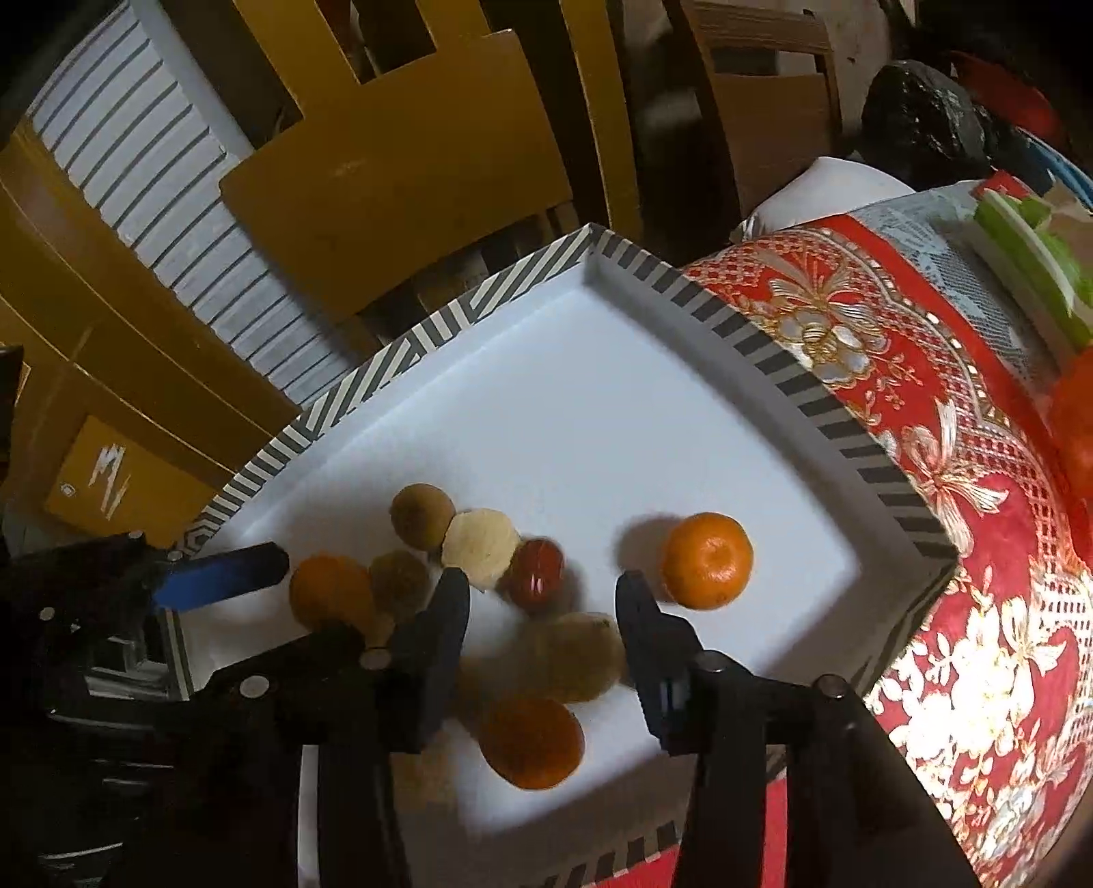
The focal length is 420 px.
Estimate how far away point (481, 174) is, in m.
0.418
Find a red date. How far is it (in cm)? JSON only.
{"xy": [535, 570], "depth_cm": 14.2}
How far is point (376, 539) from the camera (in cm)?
18.3
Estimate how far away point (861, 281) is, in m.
0.179
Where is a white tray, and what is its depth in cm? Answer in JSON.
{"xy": [684, 411], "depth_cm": 17.2}
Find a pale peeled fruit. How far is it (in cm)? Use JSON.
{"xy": [479, 548], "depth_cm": 15.3}
